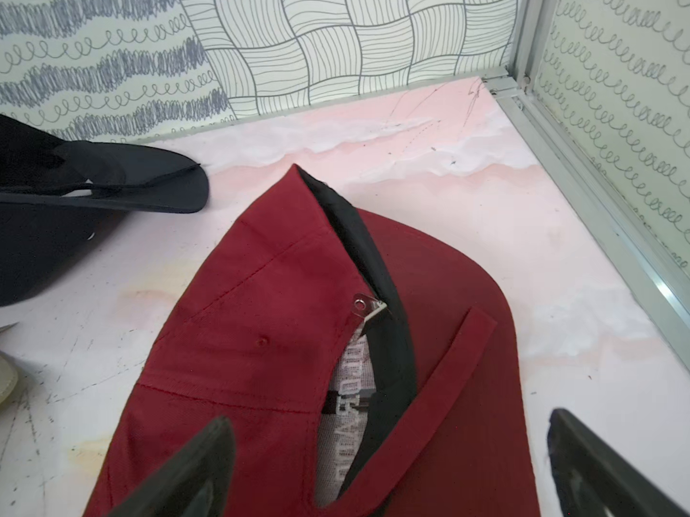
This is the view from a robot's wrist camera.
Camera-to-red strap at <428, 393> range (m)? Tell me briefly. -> Approximately 0.18m.
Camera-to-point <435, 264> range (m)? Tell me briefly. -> Approximately 0.22m.
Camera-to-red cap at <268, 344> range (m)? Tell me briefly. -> Approximately 0.21m.
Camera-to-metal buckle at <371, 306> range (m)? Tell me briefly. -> Approximately 0.20m.
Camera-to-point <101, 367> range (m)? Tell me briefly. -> Approximately 0.27m.
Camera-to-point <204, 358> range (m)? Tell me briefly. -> Approximately 0.20m.
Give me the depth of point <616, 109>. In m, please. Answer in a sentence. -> Point <616, 109> sits about 0.30m away.
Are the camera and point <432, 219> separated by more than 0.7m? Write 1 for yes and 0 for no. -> 0
